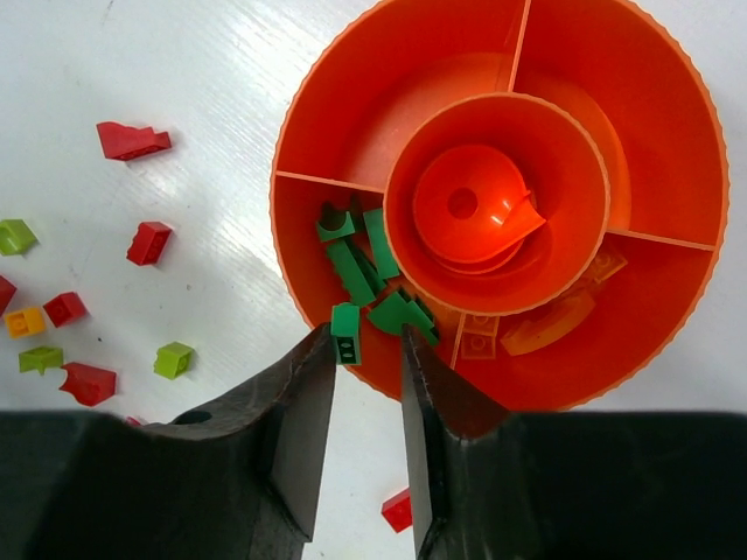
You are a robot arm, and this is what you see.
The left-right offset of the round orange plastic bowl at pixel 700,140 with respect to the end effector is 107 millimetres to the right.
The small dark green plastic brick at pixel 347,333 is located 12 millimetres from the end effector's fingertips.
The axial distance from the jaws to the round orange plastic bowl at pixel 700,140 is 46 millimetres.
